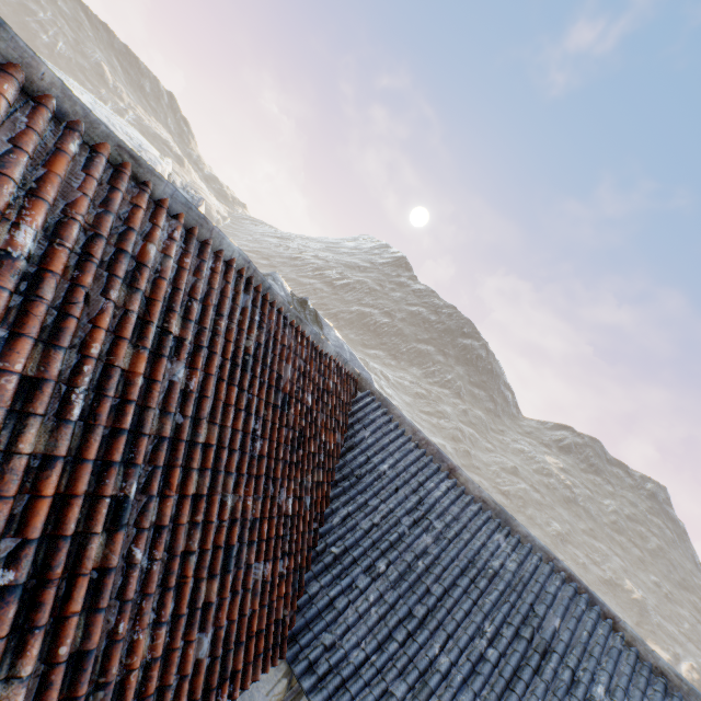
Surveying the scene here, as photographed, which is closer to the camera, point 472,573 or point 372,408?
point 472,573

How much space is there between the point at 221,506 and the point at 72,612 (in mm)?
1383

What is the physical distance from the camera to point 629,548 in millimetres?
71812

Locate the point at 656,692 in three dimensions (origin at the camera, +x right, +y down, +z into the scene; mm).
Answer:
(4019, 4494, 4602)

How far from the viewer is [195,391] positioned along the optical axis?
126 inches

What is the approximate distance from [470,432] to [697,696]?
7355 cm

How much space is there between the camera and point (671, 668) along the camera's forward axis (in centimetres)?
476

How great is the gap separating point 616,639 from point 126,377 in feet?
23.3

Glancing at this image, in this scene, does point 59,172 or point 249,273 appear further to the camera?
point 249,273

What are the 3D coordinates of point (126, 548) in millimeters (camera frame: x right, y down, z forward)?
(-1605, 1417, 2512)

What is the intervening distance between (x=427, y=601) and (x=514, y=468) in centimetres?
7348

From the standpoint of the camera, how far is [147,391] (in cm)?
278

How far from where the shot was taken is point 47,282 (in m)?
2.16

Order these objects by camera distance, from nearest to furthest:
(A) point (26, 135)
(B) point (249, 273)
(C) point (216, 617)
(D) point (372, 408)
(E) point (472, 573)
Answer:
(A) point (26, 135) < (C) point (216, 617) < (B) point (249, 273) < (E) point (472, 573) < (D) point (372, 408)

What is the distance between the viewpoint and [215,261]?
367 centimetres

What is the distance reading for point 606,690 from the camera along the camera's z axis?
452 cm

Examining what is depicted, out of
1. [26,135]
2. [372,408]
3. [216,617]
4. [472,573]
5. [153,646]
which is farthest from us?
[372,408]

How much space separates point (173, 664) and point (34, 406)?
2265mm

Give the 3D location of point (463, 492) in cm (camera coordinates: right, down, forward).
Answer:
(204, 256, 632)

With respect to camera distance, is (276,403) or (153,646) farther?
(276,403)

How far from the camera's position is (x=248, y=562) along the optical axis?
12.2 ft

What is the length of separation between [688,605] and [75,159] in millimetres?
106204

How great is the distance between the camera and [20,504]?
77.2 inches
